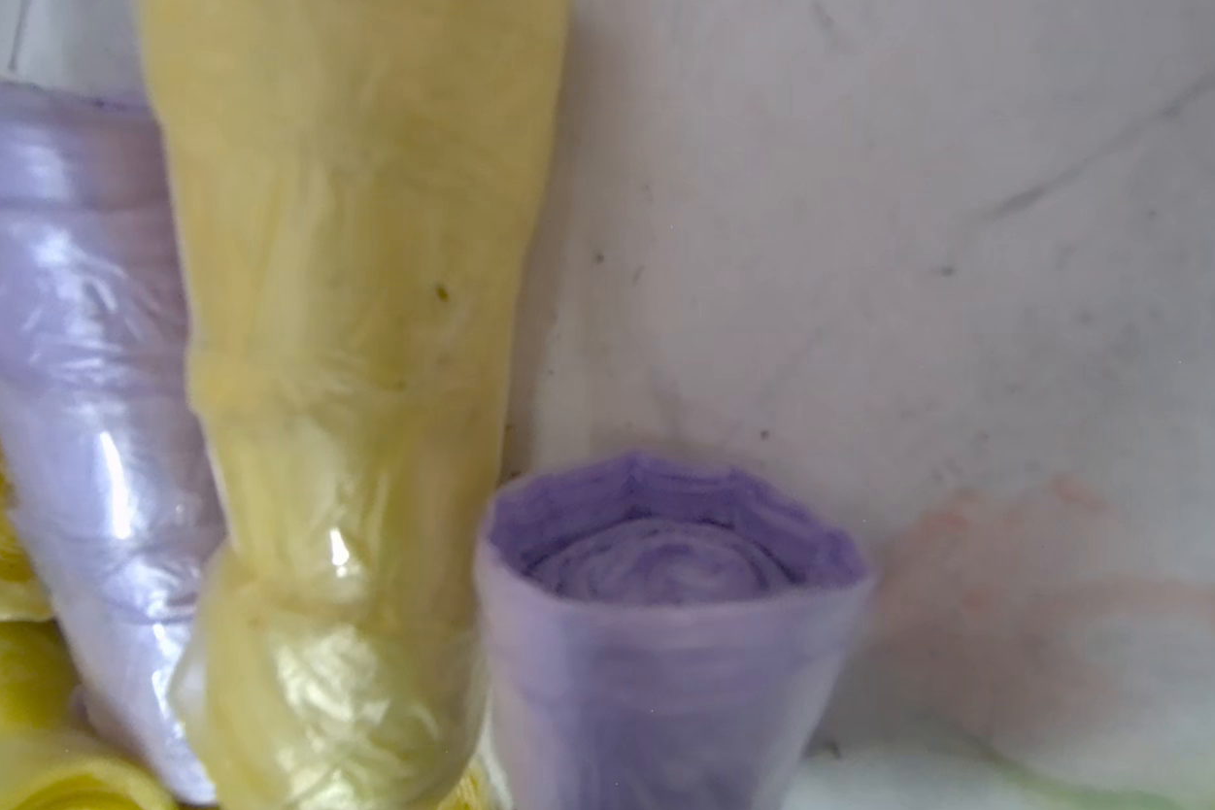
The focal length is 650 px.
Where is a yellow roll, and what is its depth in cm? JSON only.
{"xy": [351, 33], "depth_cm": 5.8}
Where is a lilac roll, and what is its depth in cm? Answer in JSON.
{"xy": [33, 175], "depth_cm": 7.6}
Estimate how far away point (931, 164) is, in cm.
6.7
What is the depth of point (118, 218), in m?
0.08
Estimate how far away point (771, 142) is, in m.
0.07
